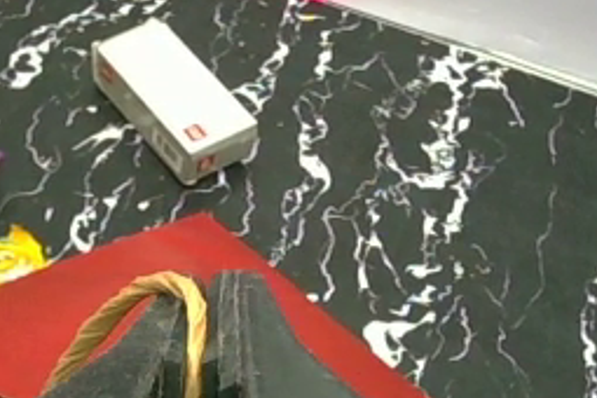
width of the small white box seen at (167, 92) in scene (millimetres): 61
